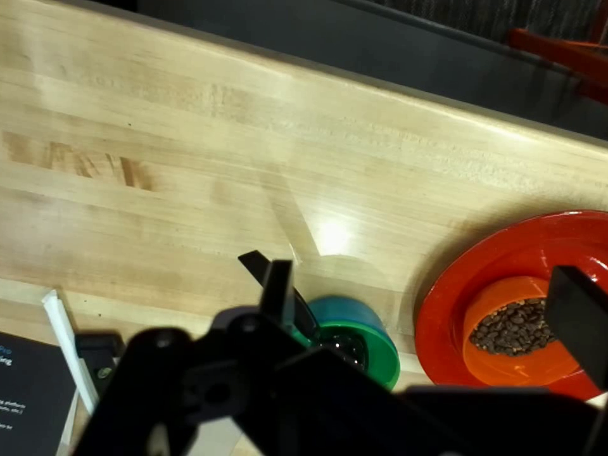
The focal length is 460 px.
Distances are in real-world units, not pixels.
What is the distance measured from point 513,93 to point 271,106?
1240 mm

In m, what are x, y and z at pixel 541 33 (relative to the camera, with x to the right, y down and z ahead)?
(0.672, -0.551, 1.270)

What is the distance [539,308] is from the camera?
439mm

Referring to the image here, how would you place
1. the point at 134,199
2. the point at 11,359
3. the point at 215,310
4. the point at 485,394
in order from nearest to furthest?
the point at 485,394 < the point at 134,199 < the point at 215,310 < the point at 11,359

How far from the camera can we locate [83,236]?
0.442 m

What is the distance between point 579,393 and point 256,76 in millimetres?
470

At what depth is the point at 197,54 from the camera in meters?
0.352

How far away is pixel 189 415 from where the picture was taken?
0.112 meters

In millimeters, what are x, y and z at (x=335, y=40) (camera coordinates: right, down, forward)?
(94, -545, 1345)

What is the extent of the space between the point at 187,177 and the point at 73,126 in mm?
96

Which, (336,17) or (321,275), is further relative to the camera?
(336,17)

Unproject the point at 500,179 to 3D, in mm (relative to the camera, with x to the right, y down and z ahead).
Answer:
(169, -42, 389)

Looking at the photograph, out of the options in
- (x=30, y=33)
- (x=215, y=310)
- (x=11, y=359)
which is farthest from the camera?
(x=11, y=359)

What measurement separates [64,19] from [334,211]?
0.817ft

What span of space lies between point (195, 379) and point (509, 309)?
15.92 inches

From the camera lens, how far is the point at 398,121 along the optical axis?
36.8 cm

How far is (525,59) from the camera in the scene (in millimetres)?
1308

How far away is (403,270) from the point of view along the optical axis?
444mm

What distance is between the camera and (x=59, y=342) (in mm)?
487

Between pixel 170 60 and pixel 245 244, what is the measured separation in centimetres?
16.9

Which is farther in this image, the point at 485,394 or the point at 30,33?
the point at 30,33

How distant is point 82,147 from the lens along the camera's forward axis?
0.397m
